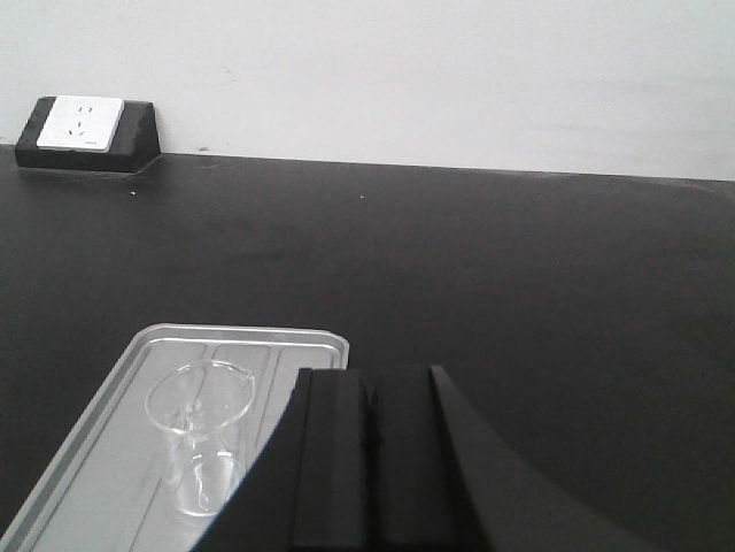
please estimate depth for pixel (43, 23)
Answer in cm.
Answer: 72.5 centimetres
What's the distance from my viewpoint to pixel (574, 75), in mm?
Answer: 736 millimetres
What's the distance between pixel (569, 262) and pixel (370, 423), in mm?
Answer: 495 millimetres
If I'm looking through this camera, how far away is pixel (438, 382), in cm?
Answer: 10.5 centimetres
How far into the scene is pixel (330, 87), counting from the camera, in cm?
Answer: 75.0 centimetres
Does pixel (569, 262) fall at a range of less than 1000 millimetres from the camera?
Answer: Yes
